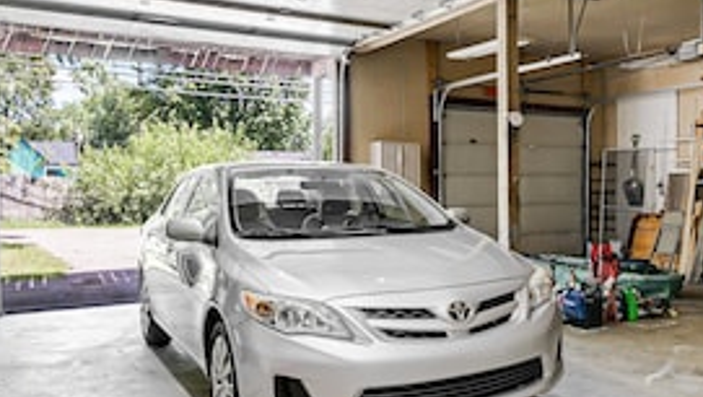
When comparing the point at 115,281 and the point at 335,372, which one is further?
the point at 115,281

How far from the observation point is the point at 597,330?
486cm

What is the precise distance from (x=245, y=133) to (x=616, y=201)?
832 cm

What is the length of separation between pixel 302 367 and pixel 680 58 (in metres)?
5.78

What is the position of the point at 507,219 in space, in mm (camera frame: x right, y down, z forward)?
(1311, 170, 5382)

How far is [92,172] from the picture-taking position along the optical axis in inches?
545

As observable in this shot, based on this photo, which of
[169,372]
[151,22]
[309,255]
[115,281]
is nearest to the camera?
[309,255]

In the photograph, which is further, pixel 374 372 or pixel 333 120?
pixel 333 120

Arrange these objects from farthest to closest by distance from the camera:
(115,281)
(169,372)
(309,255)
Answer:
(115,281) > (169,372) > (309,255)

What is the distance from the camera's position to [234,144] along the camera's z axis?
47.4 ft

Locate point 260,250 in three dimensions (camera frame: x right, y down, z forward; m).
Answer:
(-0.38, 0.23, 3.22)

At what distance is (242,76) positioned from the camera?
9.43m

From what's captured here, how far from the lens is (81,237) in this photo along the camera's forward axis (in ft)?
42.1

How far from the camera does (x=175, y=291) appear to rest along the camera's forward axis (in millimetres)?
4090

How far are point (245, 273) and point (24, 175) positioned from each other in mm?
9922

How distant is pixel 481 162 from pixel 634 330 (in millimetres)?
4636

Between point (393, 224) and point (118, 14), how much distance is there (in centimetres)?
445

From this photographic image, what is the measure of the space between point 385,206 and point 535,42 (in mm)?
6043

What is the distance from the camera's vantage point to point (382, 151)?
829cm

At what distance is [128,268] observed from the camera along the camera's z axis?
31.4 feet

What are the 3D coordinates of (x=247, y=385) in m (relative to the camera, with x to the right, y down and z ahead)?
(-0.38, 0.75, 2.90)

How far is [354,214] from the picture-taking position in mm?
3801

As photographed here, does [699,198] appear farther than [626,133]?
No
